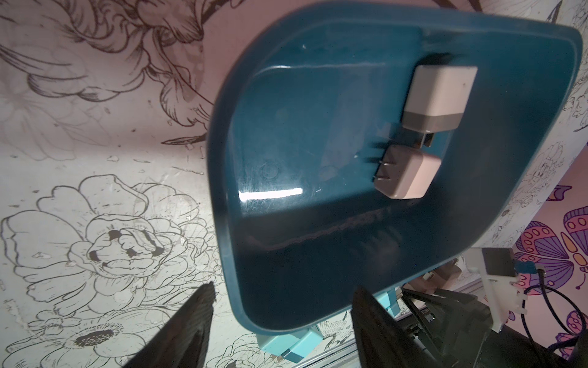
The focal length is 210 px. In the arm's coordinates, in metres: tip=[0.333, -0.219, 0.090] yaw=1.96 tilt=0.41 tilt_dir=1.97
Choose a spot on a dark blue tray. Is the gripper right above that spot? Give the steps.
Dark blue tray: pixel (309, 105)
Spot straight below the gripper: (245, 209)
Error right in the picture ≈ 0.049 m
Error up in the picture ≈ 0.067 m
Picture right, in the arm's axes = (cos(yaw), sin(yaw)) = (cos(1.96), sin(1.96)) = (-0.379, 0.925)
Picture up, in the arm's axes = (-sin(yaw), cos(yaw)) = (-0.925, -0.379)
Move = error right × picture right + error up × picture up = 0.049 × (-0.379, 0.925) + 0.067 × (-0.925, -0.379) = (-0.081, 0.020) m
New position = tip + move = (0.333, -0.219) + (-0.081, 0.020) = (0.252, -0.199) m
Length of the move = √((-0.081)² + 0.020²) = 0.083 m
Lined up (within 0.02 m)? 0.083 ≥ 0.02, so no
